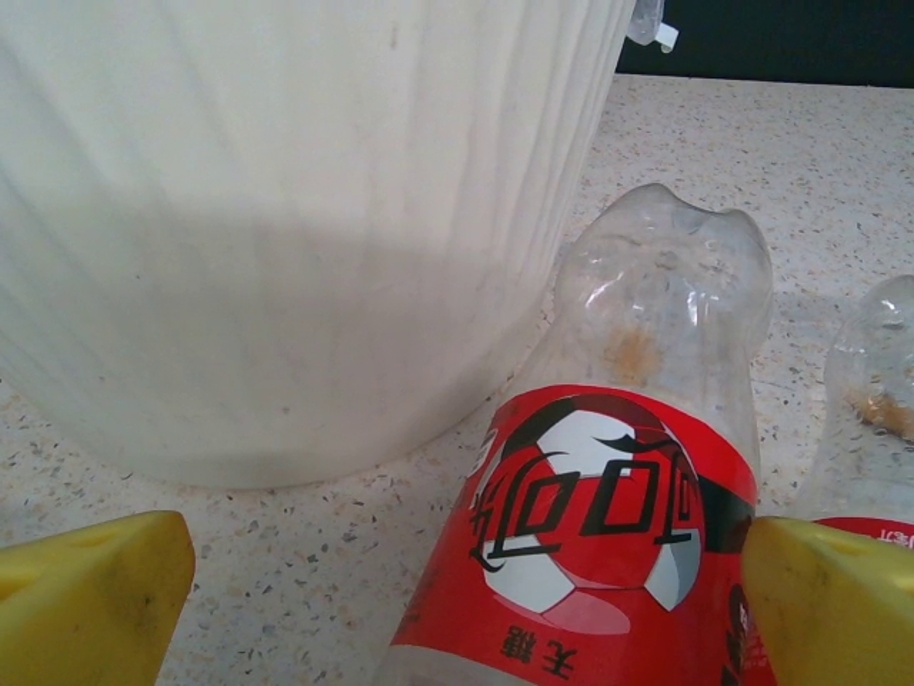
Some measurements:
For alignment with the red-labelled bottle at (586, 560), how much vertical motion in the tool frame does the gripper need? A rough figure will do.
Down: 1 cm.
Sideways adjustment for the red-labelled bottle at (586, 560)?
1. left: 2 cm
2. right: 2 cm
2
